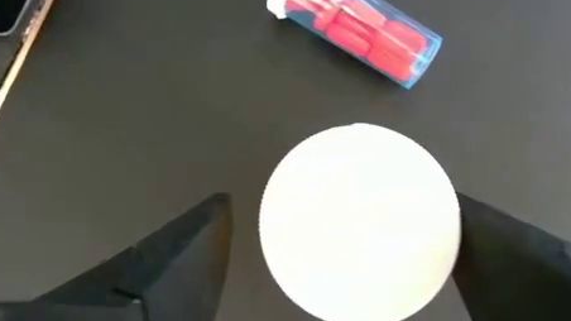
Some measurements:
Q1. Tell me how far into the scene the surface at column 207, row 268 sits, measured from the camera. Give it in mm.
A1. It's roughly 87 mm from the lens.

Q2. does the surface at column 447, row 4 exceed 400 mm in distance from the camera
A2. no

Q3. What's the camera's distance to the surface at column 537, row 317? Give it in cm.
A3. It's about 6.7 cm away.

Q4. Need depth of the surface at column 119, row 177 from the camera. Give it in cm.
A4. The depth is 16.3 cm.

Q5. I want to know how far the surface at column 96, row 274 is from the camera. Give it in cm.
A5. The depth is 6.7 cm.

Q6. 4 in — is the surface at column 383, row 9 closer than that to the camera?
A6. no

